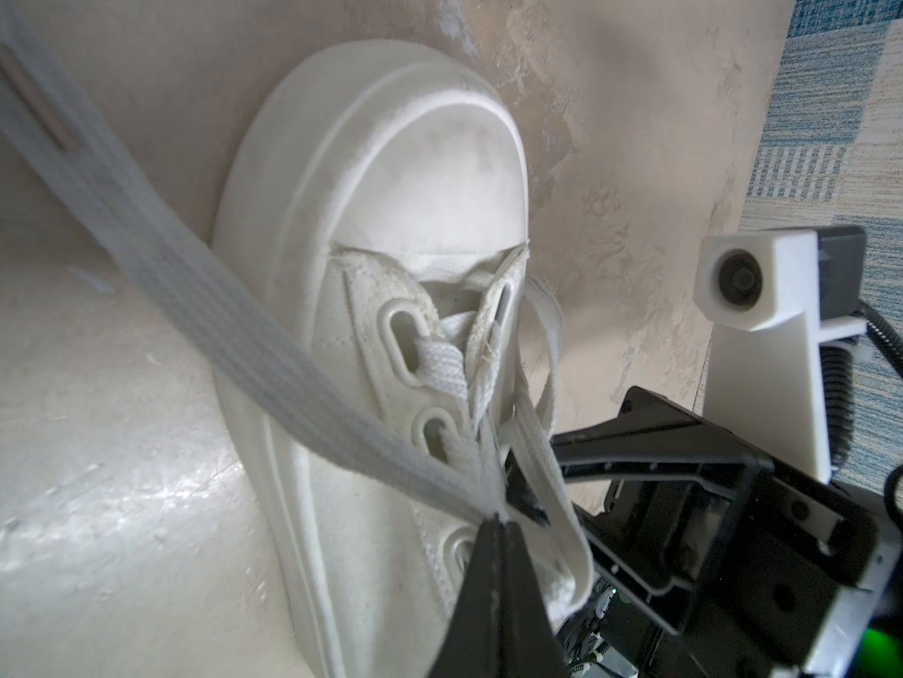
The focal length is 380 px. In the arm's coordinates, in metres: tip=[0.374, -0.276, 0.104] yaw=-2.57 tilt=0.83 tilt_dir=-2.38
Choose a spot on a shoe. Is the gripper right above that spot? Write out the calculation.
Shoe: at (370, 229)
Where the gripper would land: (461, 517)
Offset right in the picture ≈ -0.004 m
Offset up in the picture ≈ 0.070 m
Picture right, in the arm's axes = (cos(yaw), sin(yaw)) = (cos(-2.57), sin(-2.57)) = (-0.841, -0.541)
Picture up, in the arm's axes = (-sin(yaw), cos(yaw)) = (0.541, -0.841)
Move = offset right · picture right + offset up · picture up = -0.004 · (-0.841, -0.541) + 0.070 · (0.541, -0.841) = (0.041, -0.057) m
Goal = tip + move = (0.374, -0.276) + (0.041, -0.057) = (0.415, -0.333) m
Length of the move = √(0.041² + (-0.057)²) = 0.070 m
Lined up (within 0.02 m)? 0.070 ≥ 0.02, so no
